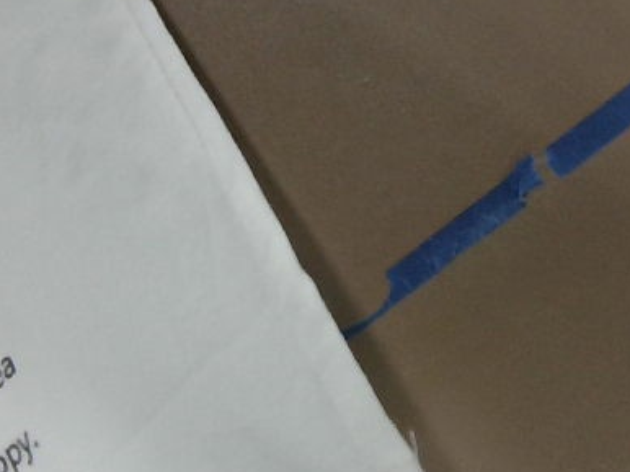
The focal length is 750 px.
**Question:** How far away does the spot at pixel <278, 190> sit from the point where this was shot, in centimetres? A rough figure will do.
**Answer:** Around 24 cm.

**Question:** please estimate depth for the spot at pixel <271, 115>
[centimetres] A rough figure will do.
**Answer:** I'd estimate 24 cm.

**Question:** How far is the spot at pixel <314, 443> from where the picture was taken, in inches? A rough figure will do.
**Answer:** Close to 8 in.

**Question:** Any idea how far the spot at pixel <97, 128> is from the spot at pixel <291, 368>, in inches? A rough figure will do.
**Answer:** Close to 4 in.

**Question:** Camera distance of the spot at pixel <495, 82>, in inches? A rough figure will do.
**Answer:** 9 in from the camera.

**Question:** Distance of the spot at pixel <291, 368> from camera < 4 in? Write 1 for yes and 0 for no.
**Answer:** 0

